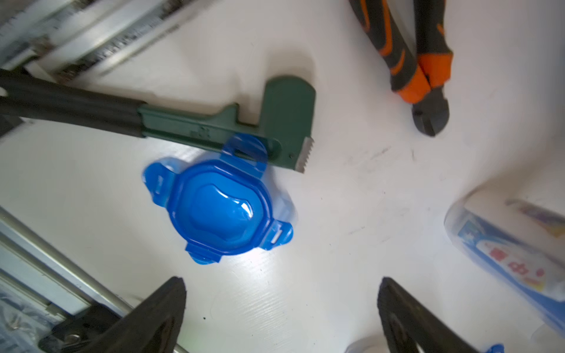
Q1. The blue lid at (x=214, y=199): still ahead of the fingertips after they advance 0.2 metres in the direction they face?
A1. No

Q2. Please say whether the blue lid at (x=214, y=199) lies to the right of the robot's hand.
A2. No

